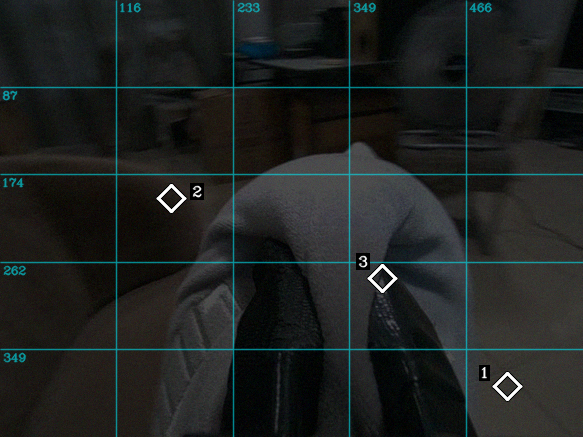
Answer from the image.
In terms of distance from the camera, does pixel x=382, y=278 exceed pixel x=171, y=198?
no
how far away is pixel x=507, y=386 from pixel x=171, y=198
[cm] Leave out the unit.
96.9
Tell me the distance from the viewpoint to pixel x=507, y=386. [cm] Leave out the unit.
96.6
